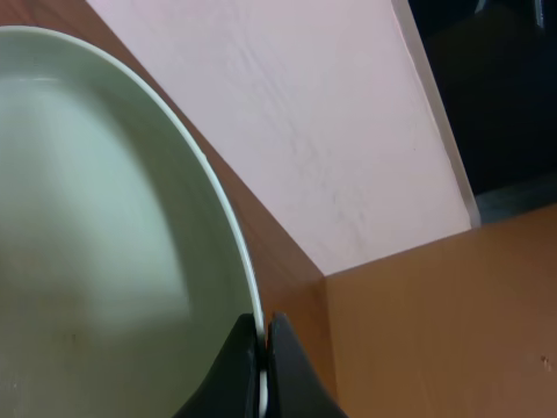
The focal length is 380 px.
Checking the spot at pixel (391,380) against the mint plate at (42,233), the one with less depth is the mint plate at (42,233).
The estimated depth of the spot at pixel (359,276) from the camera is 90 centimetres.
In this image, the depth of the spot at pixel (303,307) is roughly 79 centimetres.
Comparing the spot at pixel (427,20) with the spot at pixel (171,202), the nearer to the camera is the spot at pixel (171,202).
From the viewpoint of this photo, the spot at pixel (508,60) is 62 centimetres away.
